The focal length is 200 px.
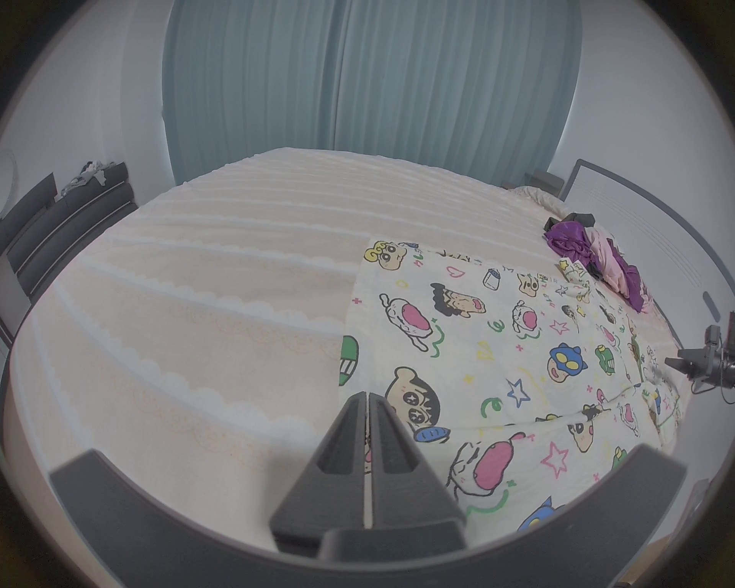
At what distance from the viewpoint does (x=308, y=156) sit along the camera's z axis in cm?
71.8

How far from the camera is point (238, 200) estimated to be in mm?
309

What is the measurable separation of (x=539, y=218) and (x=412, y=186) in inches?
23.33

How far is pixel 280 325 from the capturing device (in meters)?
0.141

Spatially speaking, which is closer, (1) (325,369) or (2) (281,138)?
(1) (325,369)

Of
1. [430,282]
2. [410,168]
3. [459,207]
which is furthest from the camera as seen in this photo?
[410,168]

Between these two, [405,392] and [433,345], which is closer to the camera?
[405,392]

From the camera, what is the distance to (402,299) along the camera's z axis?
0.176m

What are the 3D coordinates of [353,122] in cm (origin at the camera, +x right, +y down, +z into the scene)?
(-8.5, -113.5, 105.6)

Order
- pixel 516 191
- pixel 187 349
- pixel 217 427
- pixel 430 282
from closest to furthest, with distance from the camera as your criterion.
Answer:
pixel 217 427 < pixel 187 349 < pixel 430 282 < pixel 516 191

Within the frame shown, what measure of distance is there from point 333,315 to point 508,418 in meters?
0.148

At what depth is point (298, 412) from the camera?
10.0 cm

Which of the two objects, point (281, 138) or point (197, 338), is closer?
point (197, 338)

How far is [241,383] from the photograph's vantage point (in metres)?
0.105

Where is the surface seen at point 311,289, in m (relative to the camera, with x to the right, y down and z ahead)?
(-0.049, -0.003, 0.172)

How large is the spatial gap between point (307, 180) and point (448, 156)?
1.259 m

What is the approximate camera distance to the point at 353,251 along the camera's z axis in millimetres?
224

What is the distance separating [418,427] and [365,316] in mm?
87

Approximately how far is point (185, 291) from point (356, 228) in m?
0.217

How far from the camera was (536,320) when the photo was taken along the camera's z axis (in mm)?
181

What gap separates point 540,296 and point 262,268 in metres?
0.342

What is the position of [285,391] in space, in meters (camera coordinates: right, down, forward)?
(-0.049, 0.059, 0.108)

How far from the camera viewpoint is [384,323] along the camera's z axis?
153 mm
